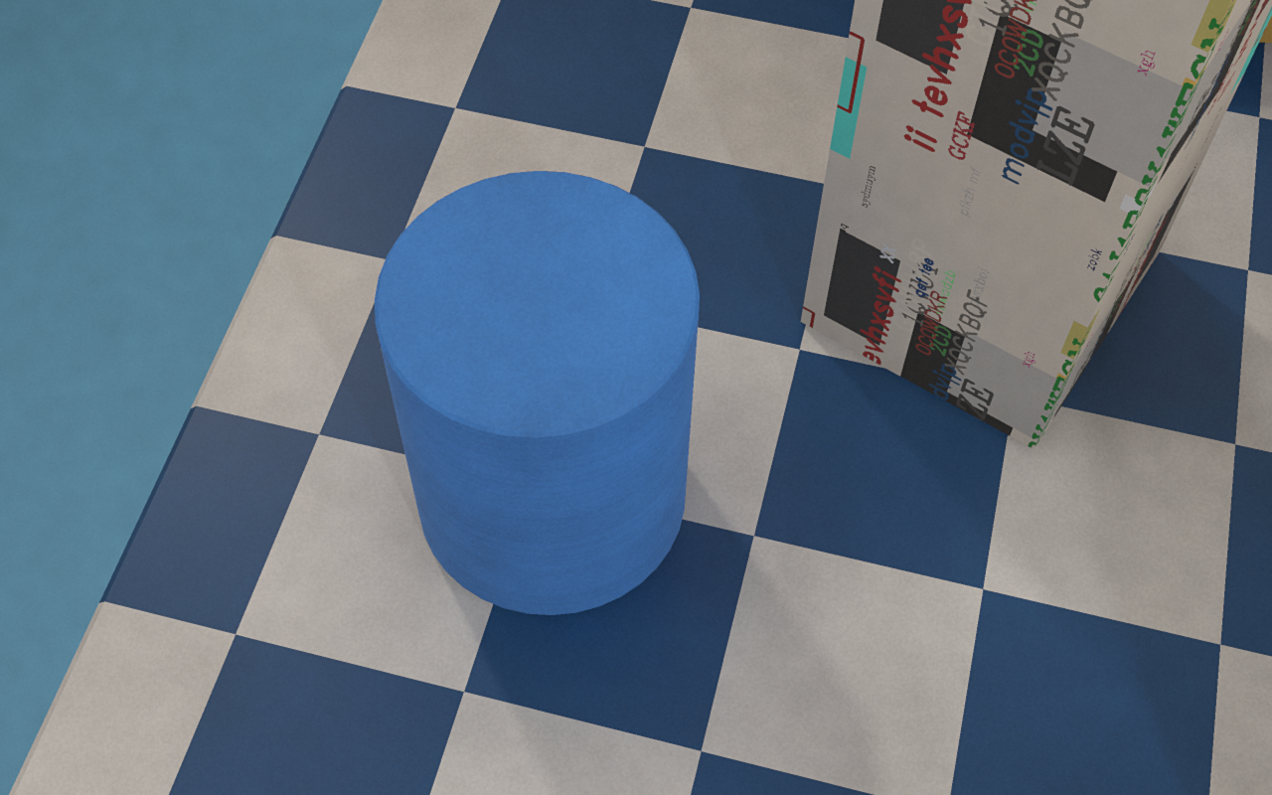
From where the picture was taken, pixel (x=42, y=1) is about 168.9 cm away.
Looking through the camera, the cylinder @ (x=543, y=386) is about 29.8 cm away.
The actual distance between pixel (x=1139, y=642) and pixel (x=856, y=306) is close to 9.9 cm.
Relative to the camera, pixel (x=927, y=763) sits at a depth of 34.4 cm.
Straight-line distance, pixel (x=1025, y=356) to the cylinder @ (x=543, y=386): 12.0 cm.
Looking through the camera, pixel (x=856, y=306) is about 38.3 cm away.
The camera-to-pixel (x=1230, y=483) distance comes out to 38.0 cm.
